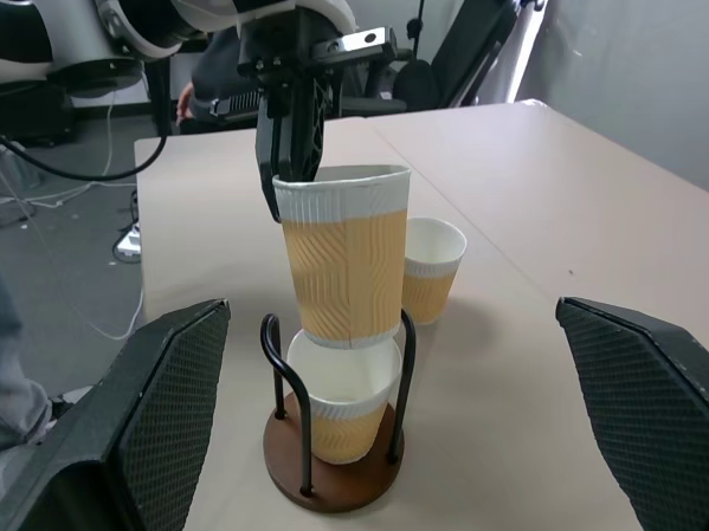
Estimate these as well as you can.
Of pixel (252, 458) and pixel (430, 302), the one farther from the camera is pixel (430, 302).
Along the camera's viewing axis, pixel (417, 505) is 31.0 centimeters out.
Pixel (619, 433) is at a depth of 8.2 centimeters.
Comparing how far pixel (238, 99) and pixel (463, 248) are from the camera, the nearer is pixel (238, 99).
